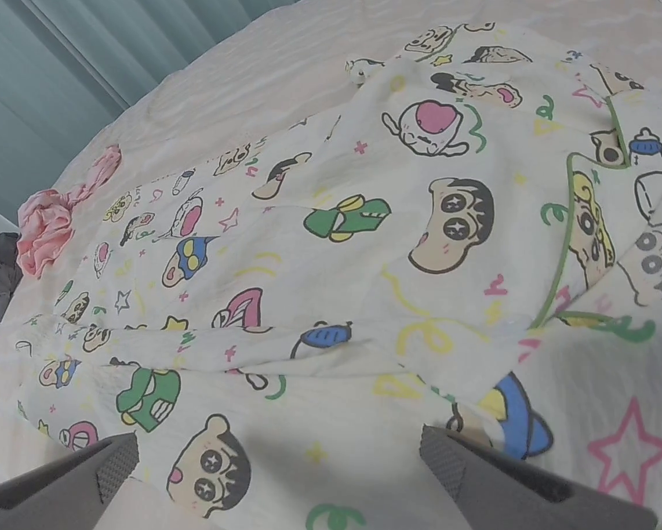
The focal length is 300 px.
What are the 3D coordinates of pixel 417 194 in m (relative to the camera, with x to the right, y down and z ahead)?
(0.044, -0.035, 0.150)

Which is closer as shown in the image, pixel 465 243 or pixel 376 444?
pixel 376 444

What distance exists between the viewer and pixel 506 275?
11.6 cm

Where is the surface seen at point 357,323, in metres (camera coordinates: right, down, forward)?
(0.012, 0.025, 0.129)

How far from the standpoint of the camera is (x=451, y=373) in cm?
10.5

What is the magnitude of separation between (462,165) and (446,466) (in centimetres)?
13.0

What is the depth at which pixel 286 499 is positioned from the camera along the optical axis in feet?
0.312

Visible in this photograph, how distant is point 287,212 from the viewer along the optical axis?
17.8 centimetres

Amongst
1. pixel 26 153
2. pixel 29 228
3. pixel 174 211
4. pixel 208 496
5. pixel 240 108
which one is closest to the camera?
pixel 208 496

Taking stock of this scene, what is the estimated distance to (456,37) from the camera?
0.800ft

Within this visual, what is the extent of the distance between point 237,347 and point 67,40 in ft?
5.780

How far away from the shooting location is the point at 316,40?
0.416m

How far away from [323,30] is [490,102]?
0.405 m

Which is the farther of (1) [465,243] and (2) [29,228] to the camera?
(2) [29,228]

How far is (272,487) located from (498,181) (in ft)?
0.538

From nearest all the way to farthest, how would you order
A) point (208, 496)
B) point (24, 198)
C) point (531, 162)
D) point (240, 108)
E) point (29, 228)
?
point (208, 496) → point (531, 162) → point (240, 108) → point (29, 228) → point (24, 198)

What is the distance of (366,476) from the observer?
0.096 metres

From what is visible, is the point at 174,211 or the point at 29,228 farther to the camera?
the point at 29,228

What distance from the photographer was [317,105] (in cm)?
26.7

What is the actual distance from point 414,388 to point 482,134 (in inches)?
5.06

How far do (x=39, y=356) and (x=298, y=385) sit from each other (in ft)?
0.857

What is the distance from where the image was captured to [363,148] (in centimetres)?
17.6

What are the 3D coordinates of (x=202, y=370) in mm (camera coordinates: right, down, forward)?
(-67, 56, 143)
